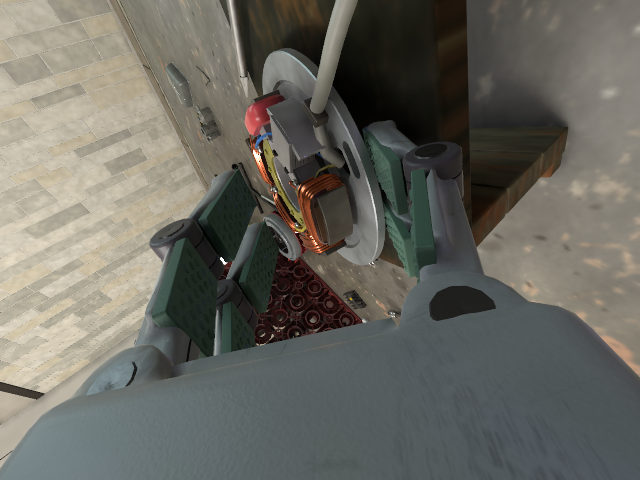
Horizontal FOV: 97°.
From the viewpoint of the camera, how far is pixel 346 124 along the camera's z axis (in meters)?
0.111

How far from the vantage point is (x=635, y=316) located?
26.7 centimetres

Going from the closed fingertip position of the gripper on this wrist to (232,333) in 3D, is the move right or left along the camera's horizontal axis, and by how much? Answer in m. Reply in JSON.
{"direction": "left", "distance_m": 0.027}

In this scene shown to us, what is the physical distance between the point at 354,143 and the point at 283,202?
0.097 metres

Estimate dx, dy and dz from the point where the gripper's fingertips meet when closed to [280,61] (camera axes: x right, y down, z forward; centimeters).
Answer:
(-1.7, -7.3, 0.7)

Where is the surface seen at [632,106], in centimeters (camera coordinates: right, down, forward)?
(21.3, -9.1, 19.2)

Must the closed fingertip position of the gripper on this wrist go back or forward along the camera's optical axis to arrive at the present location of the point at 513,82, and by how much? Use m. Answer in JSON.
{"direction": "forward", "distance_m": 0.106}

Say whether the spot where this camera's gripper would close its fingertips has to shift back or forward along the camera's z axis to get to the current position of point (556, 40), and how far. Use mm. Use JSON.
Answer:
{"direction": "forward", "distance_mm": 73}

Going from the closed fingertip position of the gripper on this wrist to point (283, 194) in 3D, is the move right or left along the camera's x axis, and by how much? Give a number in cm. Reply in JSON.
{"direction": "left", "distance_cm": 2.3}

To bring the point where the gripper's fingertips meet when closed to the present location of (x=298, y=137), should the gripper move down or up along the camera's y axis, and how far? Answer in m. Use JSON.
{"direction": "up", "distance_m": 0.032}

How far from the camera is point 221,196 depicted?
0.358 feet

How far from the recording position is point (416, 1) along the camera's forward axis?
3.77 inches

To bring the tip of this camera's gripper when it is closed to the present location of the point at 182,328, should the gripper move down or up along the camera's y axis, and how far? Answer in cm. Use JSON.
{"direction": "down", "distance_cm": 3.3}

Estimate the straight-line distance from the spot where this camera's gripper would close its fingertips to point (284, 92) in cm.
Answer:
7.5

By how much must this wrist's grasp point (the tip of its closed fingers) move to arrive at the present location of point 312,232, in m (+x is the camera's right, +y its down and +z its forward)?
(-0.002, 0.009, 0.018)

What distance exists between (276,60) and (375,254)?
109 millimetres

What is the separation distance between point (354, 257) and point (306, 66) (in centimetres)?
10.8

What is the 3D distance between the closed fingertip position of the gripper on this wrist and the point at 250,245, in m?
0.034

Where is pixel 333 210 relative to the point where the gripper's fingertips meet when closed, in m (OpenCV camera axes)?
(0.008, -0.001, 0.005)

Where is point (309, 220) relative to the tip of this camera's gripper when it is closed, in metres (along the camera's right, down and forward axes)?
(-0.003, 0.003, 0.012)
